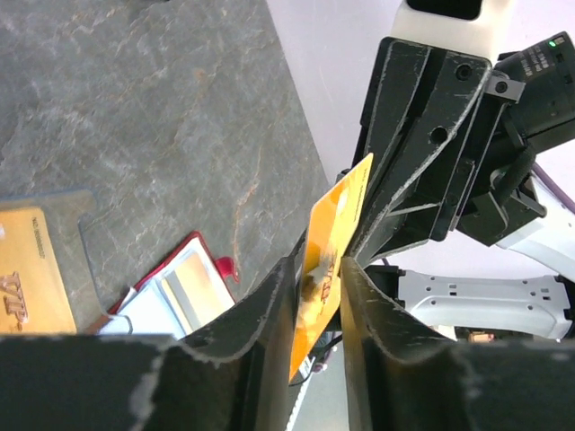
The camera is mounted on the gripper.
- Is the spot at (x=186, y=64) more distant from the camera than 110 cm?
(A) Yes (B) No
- B
